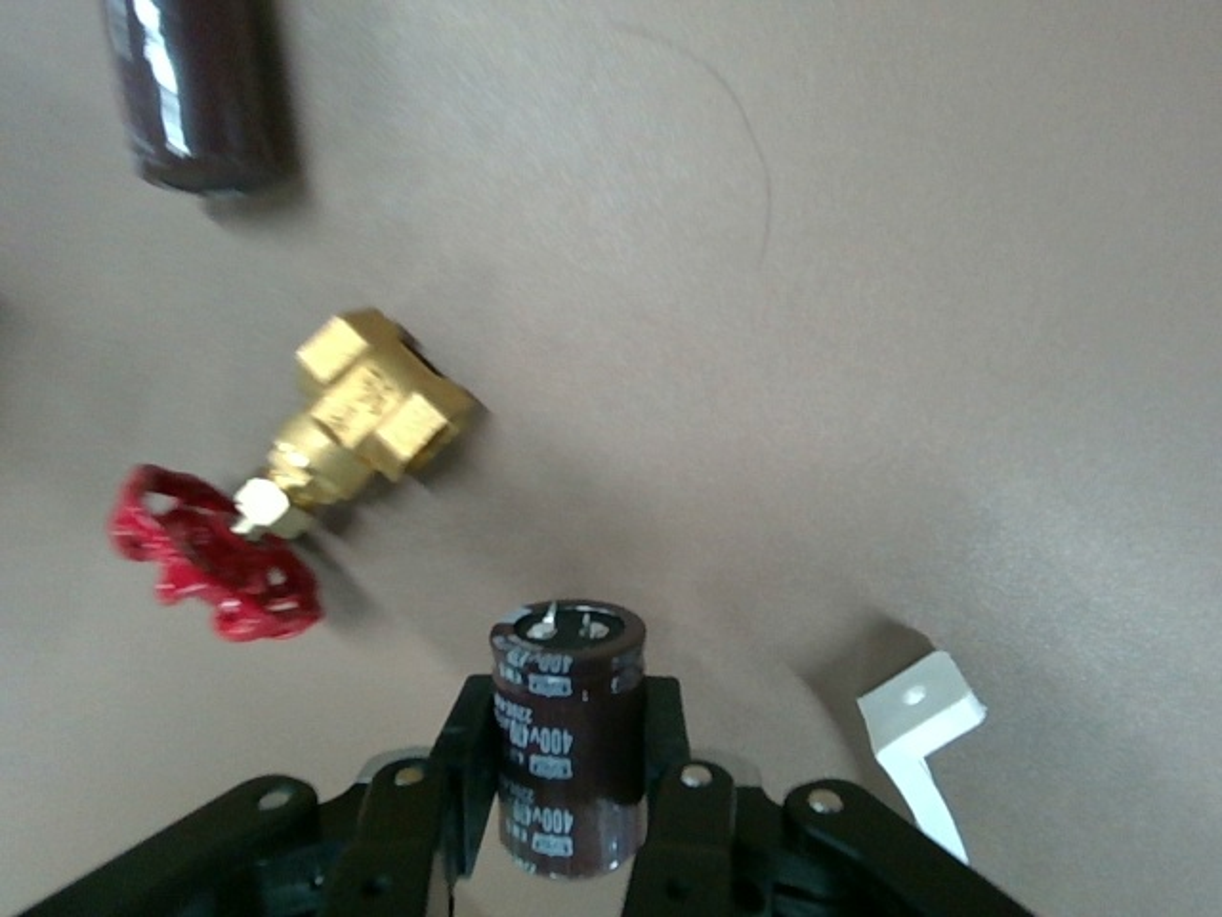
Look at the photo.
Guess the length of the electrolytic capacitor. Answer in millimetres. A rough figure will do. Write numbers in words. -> fifty-one millimetres
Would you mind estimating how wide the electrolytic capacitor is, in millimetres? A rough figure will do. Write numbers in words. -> twenty-seven millimetres
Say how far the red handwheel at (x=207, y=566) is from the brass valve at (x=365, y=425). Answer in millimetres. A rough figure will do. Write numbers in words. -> forty-three millimetres
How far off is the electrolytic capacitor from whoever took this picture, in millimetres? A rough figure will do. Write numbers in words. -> one hundred thirty millimetres
